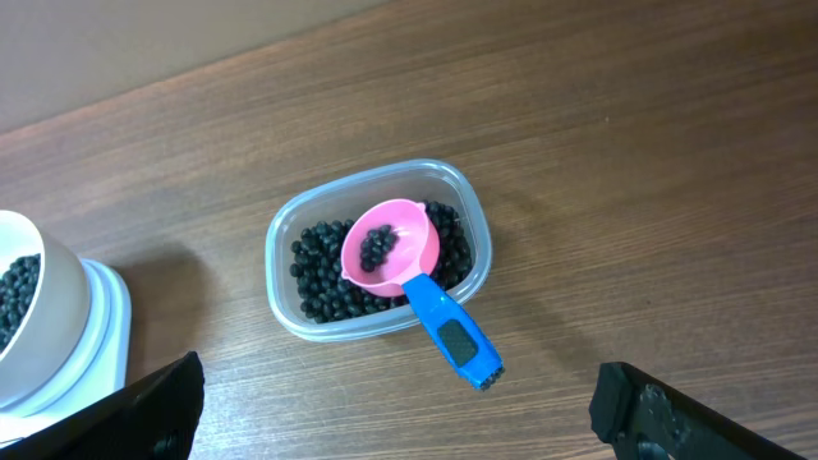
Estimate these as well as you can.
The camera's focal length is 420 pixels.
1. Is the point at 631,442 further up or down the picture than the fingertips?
Down.
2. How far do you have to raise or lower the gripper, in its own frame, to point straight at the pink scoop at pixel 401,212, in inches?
2.0 in down.
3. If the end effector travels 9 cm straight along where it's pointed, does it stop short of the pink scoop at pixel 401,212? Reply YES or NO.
YES.
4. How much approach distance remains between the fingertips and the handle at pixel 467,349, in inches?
4.2 in.
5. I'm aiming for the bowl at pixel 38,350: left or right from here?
Left.
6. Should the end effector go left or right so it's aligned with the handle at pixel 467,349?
Right.
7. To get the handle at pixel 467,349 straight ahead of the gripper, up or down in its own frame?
Down.
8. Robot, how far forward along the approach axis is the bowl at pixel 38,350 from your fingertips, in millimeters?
167 mm.
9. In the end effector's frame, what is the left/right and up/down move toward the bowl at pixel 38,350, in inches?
10.8 in left, then 5.5 in down.
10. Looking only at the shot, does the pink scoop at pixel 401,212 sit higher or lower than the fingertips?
Higher.
